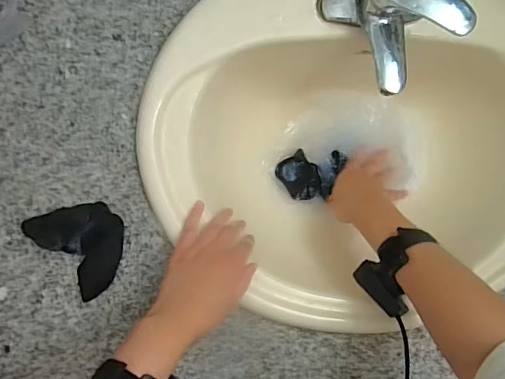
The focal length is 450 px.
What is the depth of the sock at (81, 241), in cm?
49.9
